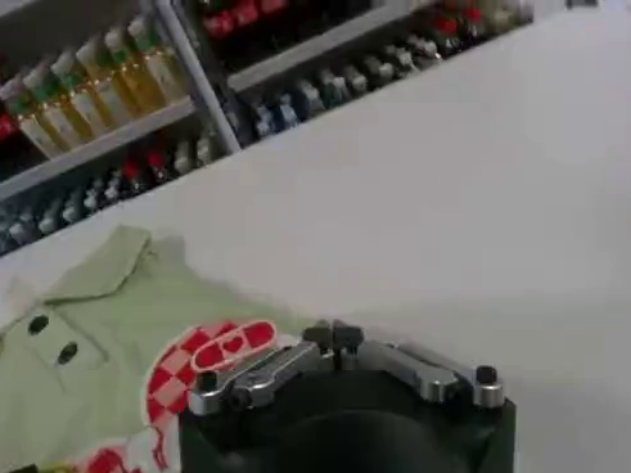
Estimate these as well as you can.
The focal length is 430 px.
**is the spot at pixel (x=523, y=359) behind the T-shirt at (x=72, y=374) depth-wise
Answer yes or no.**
No

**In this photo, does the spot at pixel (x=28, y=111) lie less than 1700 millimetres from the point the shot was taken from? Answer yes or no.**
Yes

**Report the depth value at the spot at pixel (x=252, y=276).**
31 centimetres

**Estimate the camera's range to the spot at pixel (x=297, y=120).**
122 centimetres

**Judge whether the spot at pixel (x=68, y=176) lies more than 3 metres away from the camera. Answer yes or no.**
No

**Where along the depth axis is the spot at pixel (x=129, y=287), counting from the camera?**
36 centimetres

